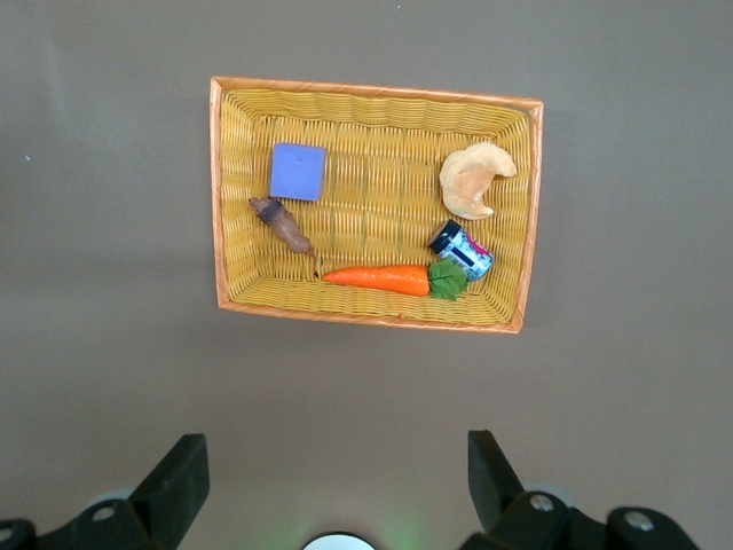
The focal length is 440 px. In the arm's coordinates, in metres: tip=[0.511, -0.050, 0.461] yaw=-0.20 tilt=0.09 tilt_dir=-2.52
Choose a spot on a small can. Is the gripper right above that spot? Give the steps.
Small can: at (451, 243)
Spot straight below the gripper: (378, 260)
Error right in the image: about 0.094 m
Error up in the image: about 0.027 m
Image right, in the arm's axes = (cos(yaw), sin(yaw)) = (cos(-0.20), sin(-0.20)) = (0.980, -0.199)
Image up, in the arm's axes = (-sin(yaw), cos(yaw)) = (0.199, 0.980)
Move = error right * image right + error up * image up = 0.094 * (0.980, -0.199) + 0.027 * (0.199, 0.980) = (0.097, 0.008) m
Goal = tip + move = (0.511, -0.050) + (0.097, 0.008) = (0.608, -0.042) m
Distance to move = sqrt(0.097^2 + 0.008^2) = 0.097 m
Lined up (within 0.02 m)? 0.097 >= 0.02, so no
